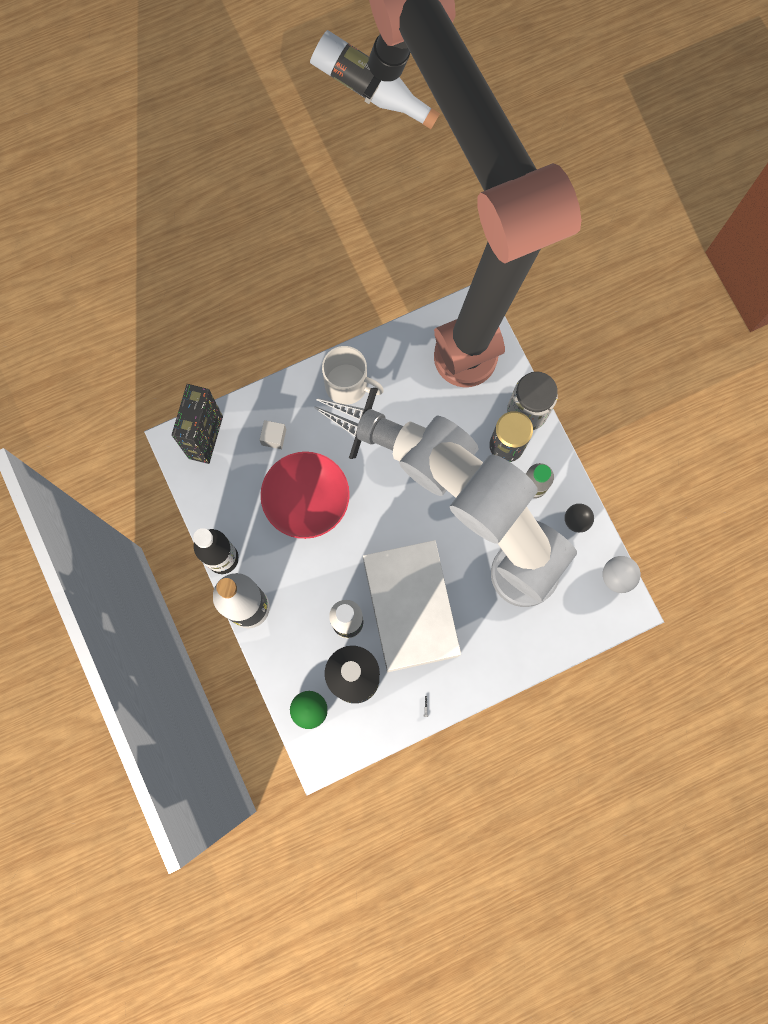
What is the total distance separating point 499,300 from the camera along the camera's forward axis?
1.616 meters

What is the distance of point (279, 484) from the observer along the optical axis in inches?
79.29

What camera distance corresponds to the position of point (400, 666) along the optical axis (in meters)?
1.882

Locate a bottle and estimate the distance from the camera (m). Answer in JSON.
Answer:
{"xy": [361, 76], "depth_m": 1.819}

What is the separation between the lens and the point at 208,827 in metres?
2.085

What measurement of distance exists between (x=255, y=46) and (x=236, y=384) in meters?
1.034

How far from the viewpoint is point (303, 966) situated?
8.924 ft

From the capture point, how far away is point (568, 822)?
278.8cm

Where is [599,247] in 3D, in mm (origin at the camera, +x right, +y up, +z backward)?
(610, 749, -3085)

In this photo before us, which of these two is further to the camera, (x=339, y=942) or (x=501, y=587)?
(x=339, y=942)

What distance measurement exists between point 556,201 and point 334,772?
1.075m

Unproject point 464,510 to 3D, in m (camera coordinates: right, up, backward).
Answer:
(0.120, 0.002, -1.626)

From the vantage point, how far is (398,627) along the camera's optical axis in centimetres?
189.5

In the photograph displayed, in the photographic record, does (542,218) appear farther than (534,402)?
No

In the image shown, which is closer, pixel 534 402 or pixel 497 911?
pixel 534 402

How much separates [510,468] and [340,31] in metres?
2.100

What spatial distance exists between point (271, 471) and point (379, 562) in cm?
26.8

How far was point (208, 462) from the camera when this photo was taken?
2.020 metres
